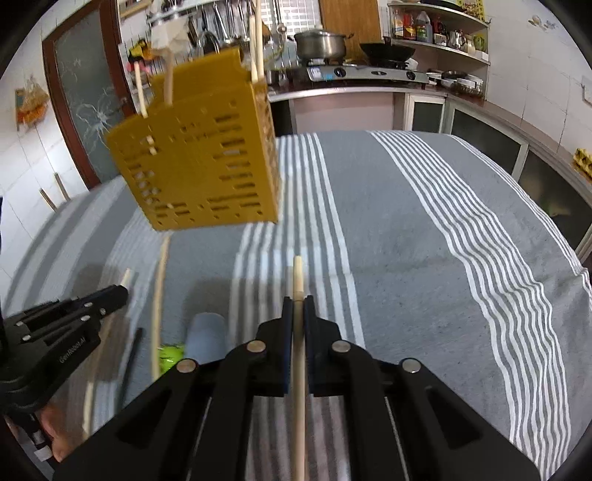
* **closest to lens, the spot at pixel column 415, row 87 or the spot at pixel column 145, row 222:** The spot at pixel column 145, row 222.
* **Euclidean the spot at pixel column 112, row 216–the spot at pixel column 351, row 252:** 34.3 cm.
* **the spot at pixel column 415, row 87 ↔ the spot at pixel column 267, row 118 distance:** 113.5 cm.
* **the spot at pixel column 133, row 391 z distance from camera:** 10.7 cm.
* **farther from viewpoint the spot at pixel column 112, row 216 vs the spot at pixel column 351, row 252:** The spot at pixel column 112, row 216.
